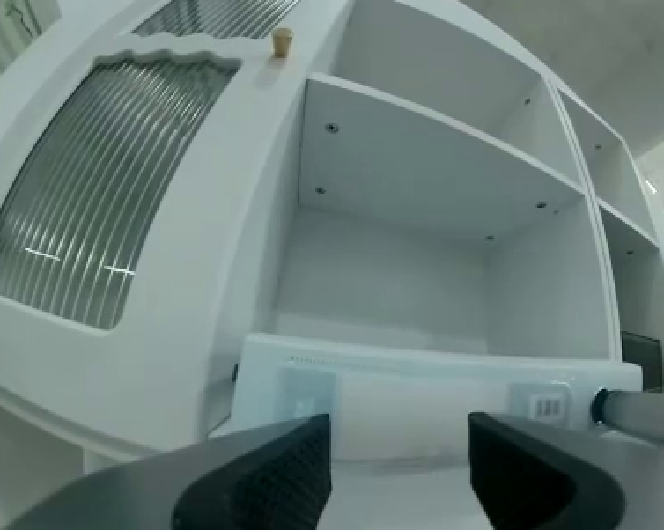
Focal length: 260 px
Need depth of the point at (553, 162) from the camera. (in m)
0.327
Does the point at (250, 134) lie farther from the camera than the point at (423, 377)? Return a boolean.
true
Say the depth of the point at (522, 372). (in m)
0.098
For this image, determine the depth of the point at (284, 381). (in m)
0.104
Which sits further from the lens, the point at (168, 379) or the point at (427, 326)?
point at (427, 326)
